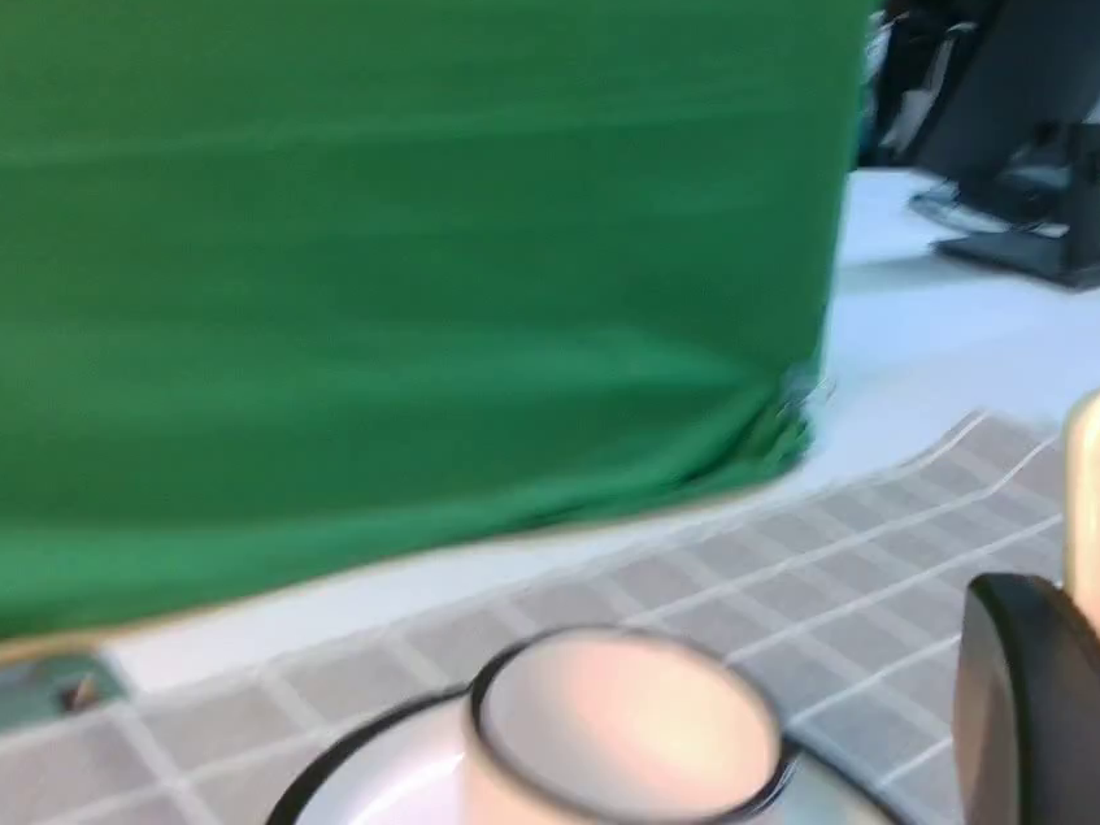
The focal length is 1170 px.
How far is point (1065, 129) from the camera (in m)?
1.263
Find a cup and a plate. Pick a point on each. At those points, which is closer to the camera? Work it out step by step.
Cup: pixel (622, 732), depth ≈ 28.6 cm
Plate: pixel (379, 781), depth ≈ 32.8 cm
Depths: 28.6 < 32.8
Answer: cup
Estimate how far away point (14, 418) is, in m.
0.373
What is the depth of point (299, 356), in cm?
43.5
